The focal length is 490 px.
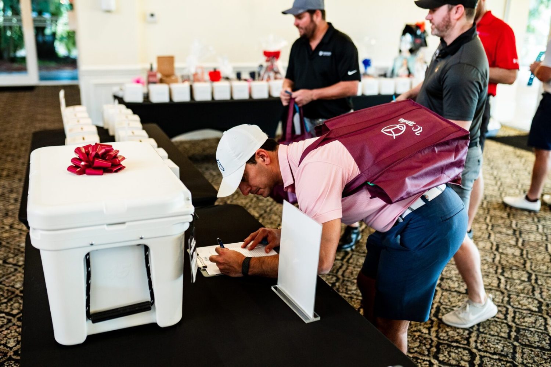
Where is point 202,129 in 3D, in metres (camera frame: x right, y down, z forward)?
(-0.64, -0.48, 4.36)

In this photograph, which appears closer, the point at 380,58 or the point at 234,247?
the point at 234,247

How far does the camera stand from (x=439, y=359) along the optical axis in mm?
2008

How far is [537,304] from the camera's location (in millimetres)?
2447

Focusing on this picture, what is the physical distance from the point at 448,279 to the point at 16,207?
9.84 ft

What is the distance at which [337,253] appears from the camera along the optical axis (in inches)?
115

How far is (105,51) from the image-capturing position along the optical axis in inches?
195

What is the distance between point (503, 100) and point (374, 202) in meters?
6.24

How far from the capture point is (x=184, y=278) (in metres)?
1.39

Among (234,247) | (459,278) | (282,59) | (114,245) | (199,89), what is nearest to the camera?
(114,245)

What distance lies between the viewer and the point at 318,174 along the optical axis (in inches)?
48.8

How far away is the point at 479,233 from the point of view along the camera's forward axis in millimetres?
3305

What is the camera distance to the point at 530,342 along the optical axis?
6.99 ft

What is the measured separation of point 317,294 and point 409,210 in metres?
0.37

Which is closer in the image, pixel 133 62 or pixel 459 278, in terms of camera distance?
pixel 459 278

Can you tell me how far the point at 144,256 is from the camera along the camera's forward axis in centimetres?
108

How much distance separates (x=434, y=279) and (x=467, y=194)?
3.20 ft

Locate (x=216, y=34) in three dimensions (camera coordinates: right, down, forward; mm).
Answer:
(-648, -1648, 5434)

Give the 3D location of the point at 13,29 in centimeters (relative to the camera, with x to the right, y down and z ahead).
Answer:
(-497, -293, 932)

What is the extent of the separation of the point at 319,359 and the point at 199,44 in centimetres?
411

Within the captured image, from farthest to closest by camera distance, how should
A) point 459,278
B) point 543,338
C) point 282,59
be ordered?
point 282,59 > point 459,278 > point 543,338

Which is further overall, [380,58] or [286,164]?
[380,58]

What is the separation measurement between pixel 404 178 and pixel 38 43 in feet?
38.3
